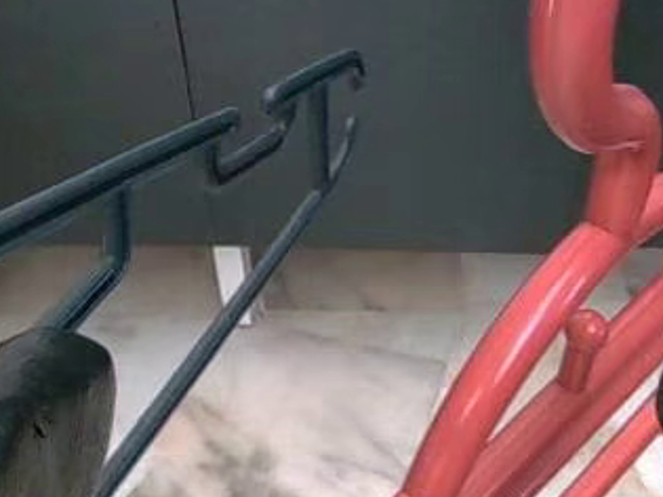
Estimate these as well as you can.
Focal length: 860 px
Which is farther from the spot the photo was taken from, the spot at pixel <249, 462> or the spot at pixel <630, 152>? spot at pixel <249, 462>
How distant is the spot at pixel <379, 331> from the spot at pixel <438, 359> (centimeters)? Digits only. 8.7
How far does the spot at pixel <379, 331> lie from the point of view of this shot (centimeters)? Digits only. 111.5
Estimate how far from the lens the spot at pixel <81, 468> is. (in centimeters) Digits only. 8.9
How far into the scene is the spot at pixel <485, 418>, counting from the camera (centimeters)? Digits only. 13.1
